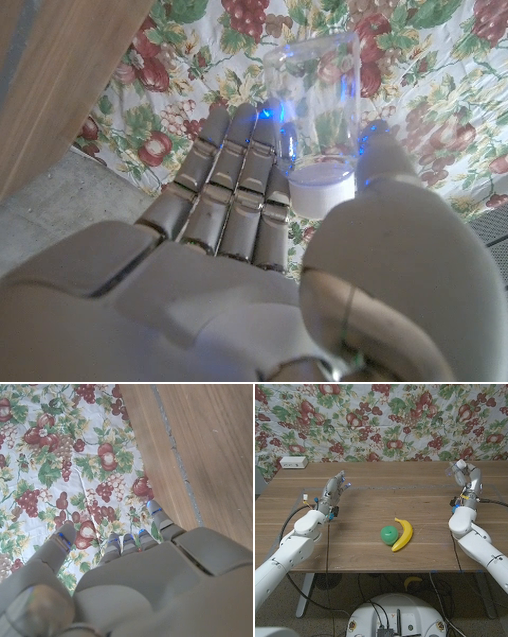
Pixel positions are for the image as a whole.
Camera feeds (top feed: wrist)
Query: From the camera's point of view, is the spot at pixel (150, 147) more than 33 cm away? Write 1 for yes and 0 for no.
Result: 1
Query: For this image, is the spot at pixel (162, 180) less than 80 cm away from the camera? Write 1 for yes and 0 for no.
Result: 1
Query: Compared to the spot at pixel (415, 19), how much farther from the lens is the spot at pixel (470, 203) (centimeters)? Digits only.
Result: 17.2
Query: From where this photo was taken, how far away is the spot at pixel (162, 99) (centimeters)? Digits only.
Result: 51.3
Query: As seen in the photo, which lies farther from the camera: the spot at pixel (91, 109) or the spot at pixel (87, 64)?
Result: spot at pixel (91, 109)
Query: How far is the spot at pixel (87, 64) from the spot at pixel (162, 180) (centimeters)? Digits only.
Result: 29.1
